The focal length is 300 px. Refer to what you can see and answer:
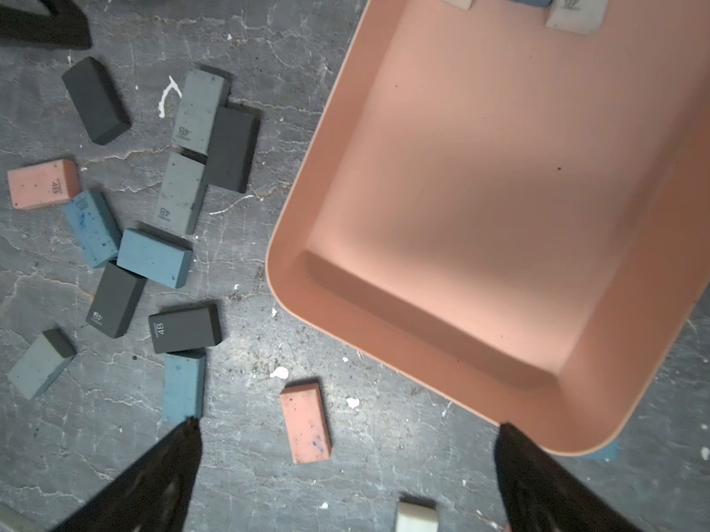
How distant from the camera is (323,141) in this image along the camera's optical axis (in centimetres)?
15.5

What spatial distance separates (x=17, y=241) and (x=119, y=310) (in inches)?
3.88

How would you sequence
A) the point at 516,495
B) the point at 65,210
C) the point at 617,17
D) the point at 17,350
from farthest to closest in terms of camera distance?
the point at 17,350 → the point at 65,210 → the point at 617,17 → the point at 516,495

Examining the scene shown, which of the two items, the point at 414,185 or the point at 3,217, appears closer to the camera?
the point at 414,185

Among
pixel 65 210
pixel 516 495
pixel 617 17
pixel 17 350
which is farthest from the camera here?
pixel 17 350

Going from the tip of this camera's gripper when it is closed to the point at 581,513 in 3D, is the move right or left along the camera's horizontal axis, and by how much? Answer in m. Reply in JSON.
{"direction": "right", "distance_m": 0.047}

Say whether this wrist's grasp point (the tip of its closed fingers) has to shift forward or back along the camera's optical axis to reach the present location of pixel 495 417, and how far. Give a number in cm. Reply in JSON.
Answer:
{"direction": "forward", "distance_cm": 5.3}

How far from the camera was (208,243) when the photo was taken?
0.199 metres

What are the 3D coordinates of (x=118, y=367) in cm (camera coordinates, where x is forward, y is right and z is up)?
(21.2, -16.9, -6.7)

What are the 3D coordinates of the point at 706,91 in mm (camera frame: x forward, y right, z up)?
(161, 187, 87)

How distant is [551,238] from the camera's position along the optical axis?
175 mm

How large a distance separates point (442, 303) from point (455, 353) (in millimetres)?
30

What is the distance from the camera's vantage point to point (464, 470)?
192 millimetres

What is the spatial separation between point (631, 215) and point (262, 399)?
248 mm

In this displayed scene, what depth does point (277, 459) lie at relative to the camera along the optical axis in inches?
8.06

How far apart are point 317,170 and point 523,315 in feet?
0.473

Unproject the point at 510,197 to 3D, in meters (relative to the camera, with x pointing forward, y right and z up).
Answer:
(0.175, 0.091, 0.038)

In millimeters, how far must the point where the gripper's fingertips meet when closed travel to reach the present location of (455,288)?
113

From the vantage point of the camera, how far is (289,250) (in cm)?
17.3

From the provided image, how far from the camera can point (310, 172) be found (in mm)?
155

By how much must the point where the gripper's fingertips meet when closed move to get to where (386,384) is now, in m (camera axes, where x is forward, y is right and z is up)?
(0.099, 0.021, -0.020)

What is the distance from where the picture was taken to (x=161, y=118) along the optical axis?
7.73 inches

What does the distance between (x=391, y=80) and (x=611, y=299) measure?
17.0 centimetres

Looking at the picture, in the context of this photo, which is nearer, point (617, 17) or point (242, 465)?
point (617, 17)

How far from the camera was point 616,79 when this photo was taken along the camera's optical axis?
0.165 m

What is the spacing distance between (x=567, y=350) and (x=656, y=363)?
0.044m
